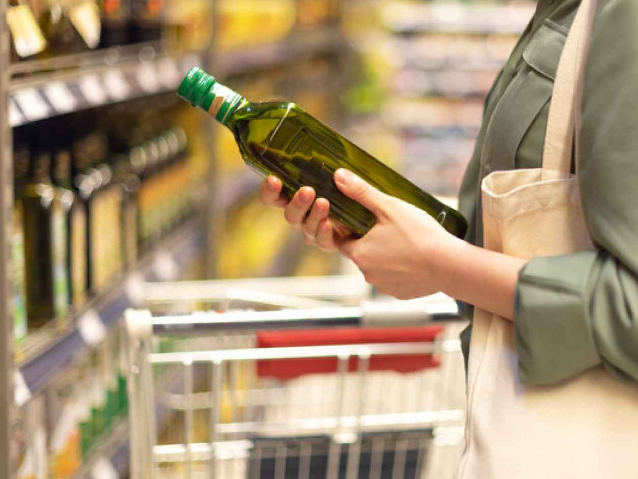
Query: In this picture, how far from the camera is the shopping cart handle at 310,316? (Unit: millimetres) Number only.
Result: 2164
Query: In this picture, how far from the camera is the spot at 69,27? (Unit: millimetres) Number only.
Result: 2760
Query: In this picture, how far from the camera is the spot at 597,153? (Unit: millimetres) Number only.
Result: 1583
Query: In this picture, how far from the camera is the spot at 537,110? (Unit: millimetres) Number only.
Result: 1687
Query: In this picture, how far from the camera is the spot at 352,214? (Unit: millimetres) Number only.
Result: 1806
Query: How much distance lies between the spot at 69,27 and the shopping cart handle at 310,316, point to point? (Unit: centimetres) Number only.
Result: 92.3
